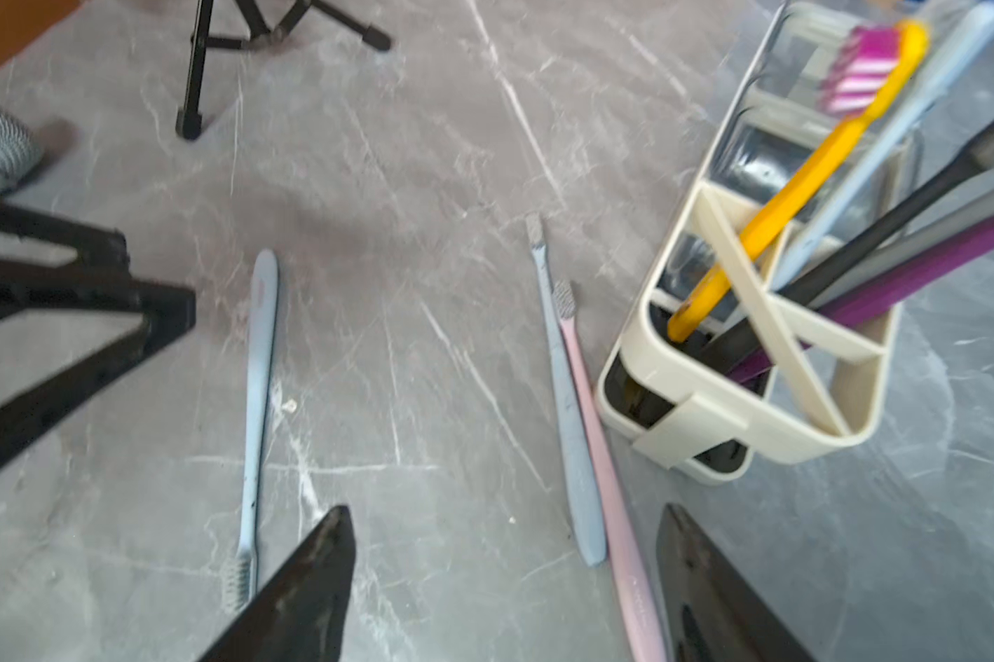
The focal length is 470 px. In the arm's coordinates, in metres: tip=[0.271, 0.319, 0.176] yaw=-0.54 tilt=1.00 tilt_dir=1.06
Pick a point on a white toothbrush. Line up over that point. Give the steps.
White toothbrush: pixel (985, 19)
Spot straight below the gripper: (523, 548)
Offset right in the picture ≈ 0.118 m
Offset up in the picture ≈ 0.102 m
Picture right, in the arm's axes = (cos(yaw), sin(yaw)) = (cos(-0.54), sin(-0.54)) = (0.858, -0.514)
Picture up, in the arm's axes = (-sin(yaw), cos(yaw)) = (0.514, 0.858)
Move = offset right × picture right + offset up × picture up = 0.118 × (0.858, -0.514) + 0.102 × (0.514, 0.858) = (0.154, 0.027) m
Target = tip + move = (0.271, 0.319) + (0.154, 0.027) = (0.425, 0.346) m
Distance to move = √(0.154² + 0.027²) = 0.156 m
Lined up already (within 0.02 m)? 0.156 ≥ 0.02, so no
